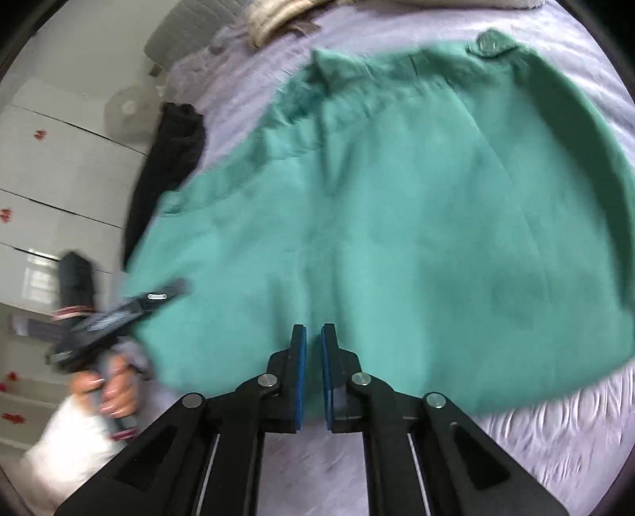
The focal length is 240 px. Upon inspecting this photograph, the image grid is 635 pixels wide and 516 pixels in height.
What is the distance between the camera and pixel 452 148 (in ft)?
0.471

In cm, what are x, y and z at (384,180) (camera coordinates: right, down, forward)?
(5.2, -6.3, 16.4)

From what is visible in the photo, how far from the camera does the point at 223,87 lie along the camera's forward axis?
20.86 inches

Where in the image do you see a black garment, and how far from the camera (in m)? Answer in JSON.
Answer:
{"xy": [171, 158], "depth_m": 0.409}

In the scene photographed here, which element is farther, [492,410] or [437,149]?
[437,149]

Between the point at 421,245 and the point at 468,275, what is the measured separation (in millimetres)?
37

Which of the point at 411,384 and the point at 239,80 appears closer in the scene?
the point at 411,384

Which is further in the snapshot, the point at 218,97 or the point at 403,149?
the point at 218,97

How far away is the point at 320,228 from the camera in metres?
0.179

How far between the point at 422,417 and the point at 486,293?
0.308ft

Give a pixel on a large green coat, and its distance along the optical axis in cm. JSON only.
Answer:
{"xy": [397, 206], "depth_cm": 15.6}

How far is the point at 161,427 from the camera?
0.166ft

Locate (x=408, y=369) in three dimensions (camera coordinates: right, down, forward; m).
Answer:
(0.055, 0.058, 0.124)

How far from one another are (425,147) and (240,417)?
196mm

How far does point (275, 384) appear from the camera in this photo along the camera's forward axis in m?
0.078

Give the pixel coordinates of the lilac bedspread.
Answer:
[556, 448]

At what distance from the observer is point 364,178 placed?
0.561 feet

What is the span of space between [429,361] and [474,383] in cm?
3.2

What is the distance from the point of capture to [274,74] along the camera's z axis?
0.369 metres

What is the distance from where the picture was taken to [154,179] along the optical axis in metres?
0.427
